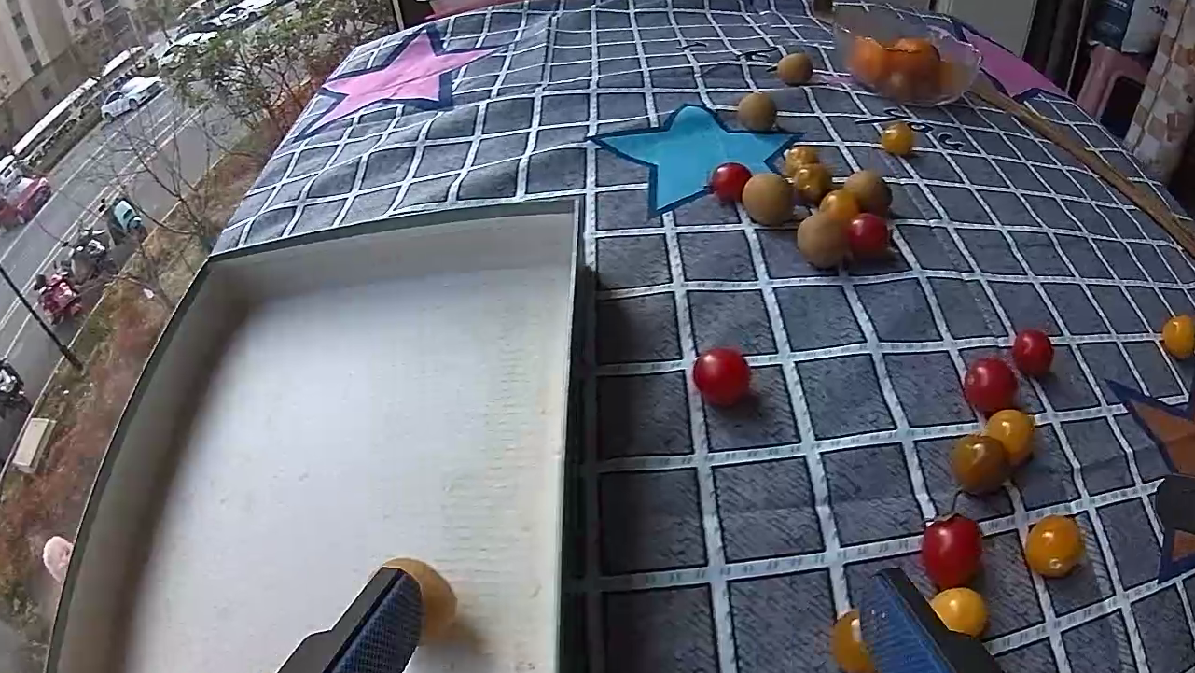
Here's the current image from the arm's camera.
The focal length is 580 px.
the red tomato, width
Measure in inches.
0.8
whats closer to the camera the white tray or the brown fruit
brown fruit
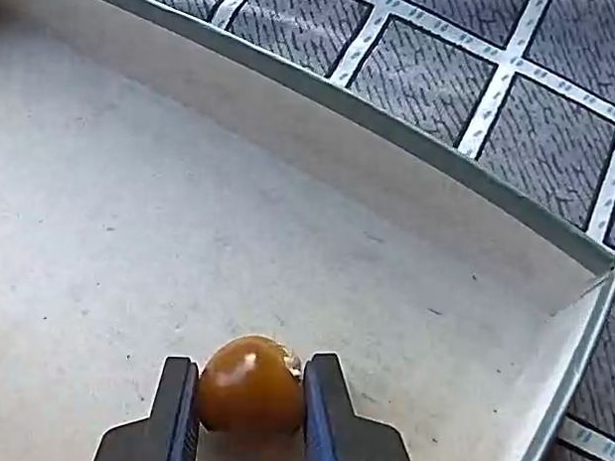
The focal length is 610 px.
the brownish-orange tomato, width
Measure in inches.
0.8
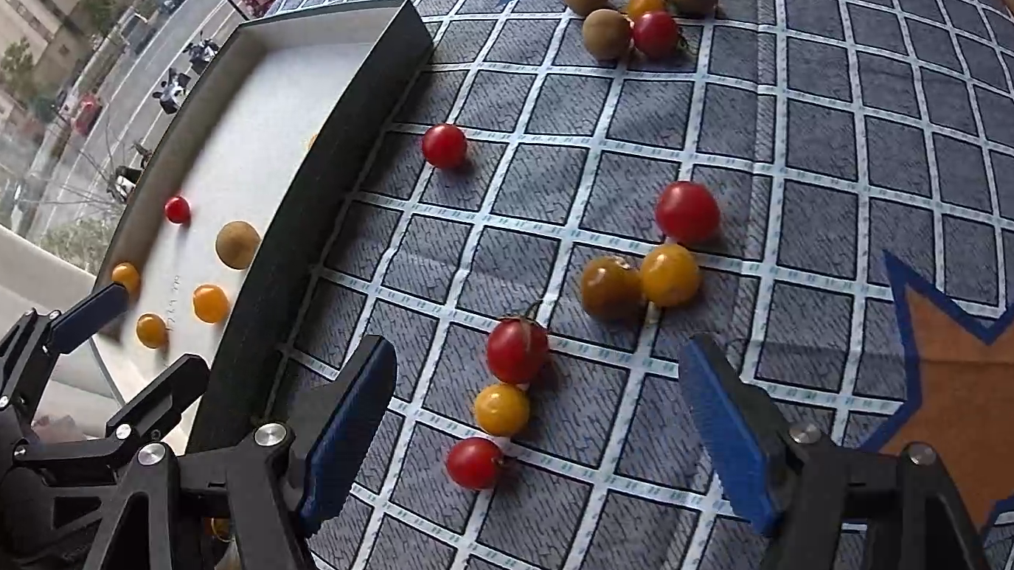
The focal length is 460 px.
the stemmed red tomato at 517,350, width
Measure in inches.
0.8
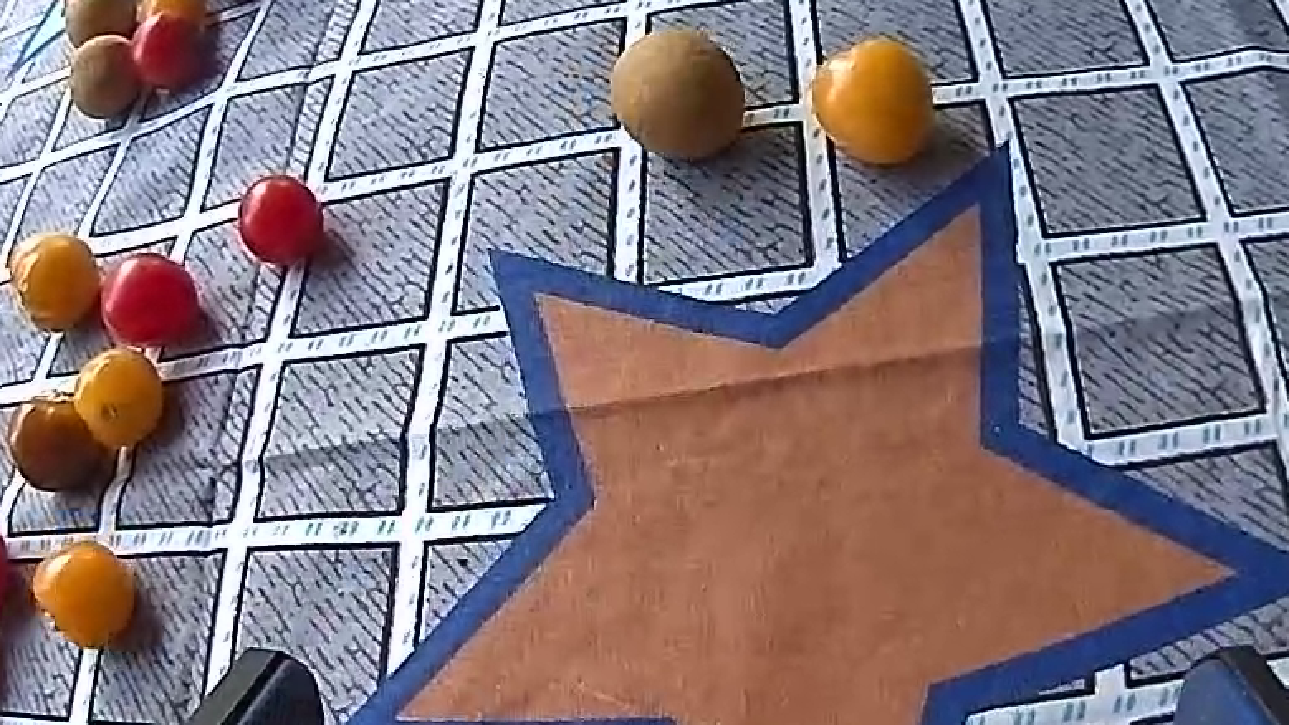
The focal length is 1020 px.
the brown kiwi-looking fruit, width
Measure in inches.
1.1
